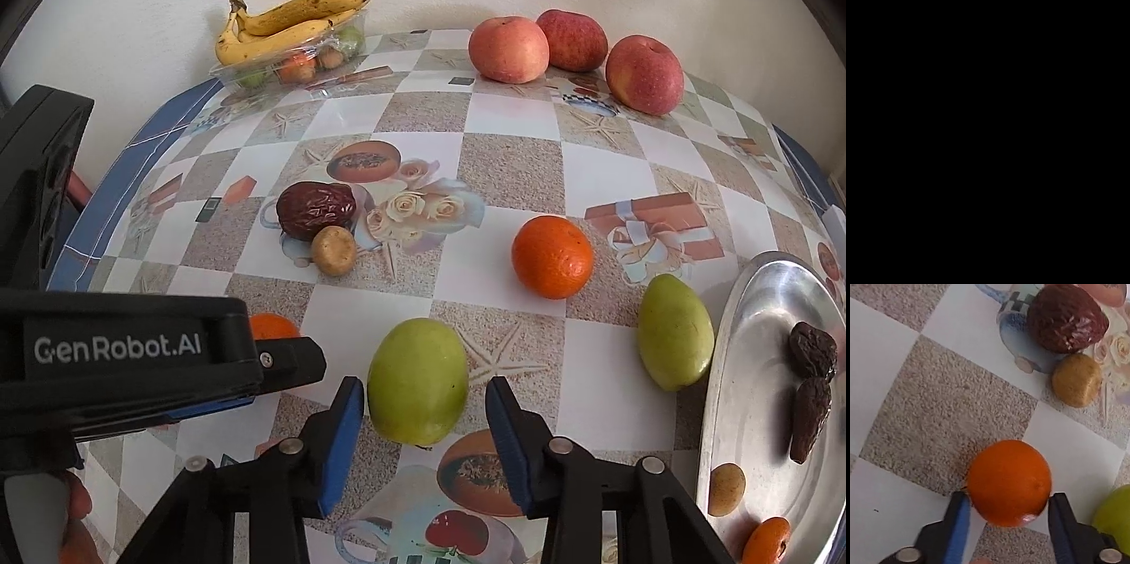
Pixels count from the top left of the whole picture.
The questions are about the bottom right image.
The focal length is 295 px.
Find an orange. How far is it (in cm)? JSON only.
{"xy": [1009, 482], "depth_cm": 11.3}
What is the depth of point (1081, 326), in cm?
11.9
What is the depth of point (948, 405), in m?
0.13
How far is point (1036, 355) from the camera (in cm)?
14.5
